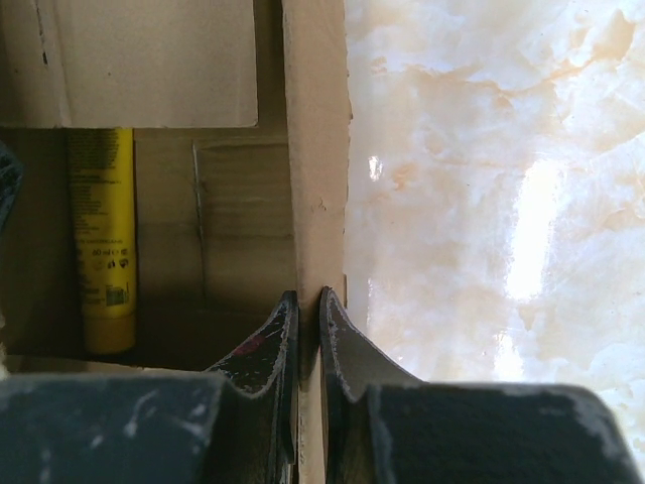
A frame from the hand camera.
Input: How far forward must the end effector still travel before its fingertips come level with the box at [258, 236]?
[A] 4.2 inches
[B] 2.7 inches
Output: [B] 2.7 inches
Input: How far is the yellow bottle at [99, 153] from the end of the gripper fingers?
[A] 5.9 inches
[B] 53.2 inches
[C] 12.2 inches
[D] 25.5 inches
Output: [A] 5.9 inches
Input: The box at [258, 236] - right of the hand or not?
[A] No
[B] Yes
Output: [A] No
